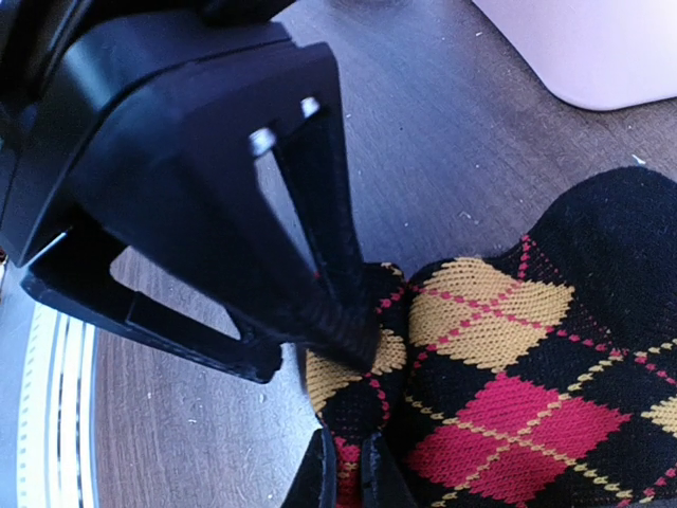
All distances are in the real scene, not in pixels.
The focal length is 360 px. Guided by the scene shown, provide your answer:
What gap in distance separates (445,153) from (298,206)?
0.079 meters

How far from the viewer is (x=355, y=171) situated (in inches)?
6.01

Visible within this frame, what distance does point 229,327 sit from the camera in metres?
0.141

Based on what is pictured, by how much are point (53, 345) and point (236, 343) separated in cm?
22.0

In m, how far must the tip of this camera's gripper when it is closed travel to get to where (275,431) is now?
0.032

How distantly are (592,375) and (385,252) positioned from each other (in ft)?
0.261

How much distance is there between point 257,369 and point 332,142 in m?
0.069

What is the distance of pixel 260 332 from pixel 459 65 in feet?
0.519

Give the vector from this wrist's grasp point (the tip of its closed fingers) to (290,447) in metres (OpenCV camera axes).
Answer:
(-0.019, 0.010, 0.014)

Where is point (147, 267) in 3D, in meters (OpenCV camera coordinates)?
(-0.115, 0.009, 0.189)

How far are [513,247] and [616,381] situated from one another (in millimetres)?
52

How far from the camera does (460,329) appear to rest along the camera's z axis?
8.8 cm

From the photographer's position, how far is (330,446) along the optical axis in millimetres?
77

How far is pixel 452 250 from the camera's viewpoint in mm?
116

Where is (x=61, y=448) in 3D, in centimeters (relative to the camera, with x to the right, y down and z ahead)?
(-17.6, 12.2, 15.2)

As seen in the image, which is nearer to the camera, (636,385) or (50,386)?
(636,385)

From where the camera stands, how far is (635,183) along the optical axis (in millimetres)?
73

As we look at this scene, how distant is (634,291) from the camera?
69 millimetres

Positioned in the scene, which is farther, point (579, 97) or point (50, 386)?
point (50, 386)

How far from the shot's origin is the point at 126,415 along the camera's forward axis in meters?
0.142

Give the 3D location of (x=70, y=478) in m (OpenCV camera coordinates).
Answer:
(-0.160, 0.133, 0.137)

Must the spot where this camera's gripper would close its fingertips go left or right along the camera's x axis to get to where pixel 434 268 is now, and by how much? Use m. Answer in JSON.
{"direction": "right", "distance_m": 0.024}

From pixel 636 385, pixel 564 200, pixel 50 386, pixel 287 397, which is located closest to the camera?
pixel 636 385

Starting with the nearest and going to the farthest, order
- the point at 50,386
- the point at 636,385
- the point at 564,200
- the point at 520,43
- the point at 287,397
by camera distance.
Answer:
the point at 636,385, the point at 564,200, the point at 287,397, the point at 520,43, the point at 50,386

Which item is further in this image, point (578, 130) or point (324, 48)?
point (578, 130)

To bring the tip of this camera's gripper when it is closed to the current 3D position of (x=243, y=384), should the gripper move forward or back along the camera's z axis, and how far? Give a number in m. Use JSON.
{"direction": "forward", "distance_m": 0.033}

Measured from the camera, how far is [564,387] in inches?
2.95
